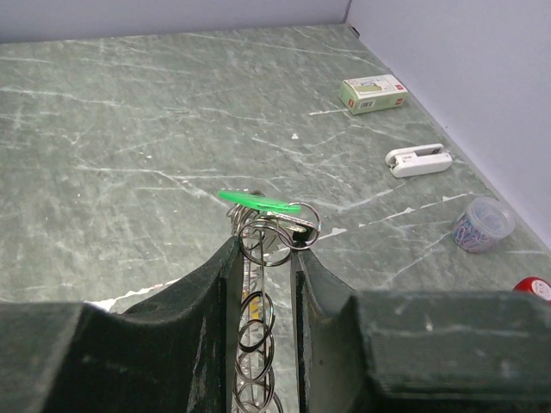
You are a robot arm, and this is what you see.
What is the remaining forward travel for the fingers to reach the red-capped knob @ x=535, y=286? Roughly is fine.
8 cm
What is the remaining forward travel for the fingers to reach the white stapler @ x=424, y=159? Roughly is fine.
30 cm
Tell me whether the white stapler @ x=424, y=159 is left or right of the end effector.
right
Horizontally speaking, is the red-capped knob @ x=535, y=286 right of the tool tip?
yes
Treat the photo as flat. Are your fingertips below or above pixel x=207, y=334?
above
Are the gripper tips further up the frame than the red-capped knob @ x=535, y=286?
yes
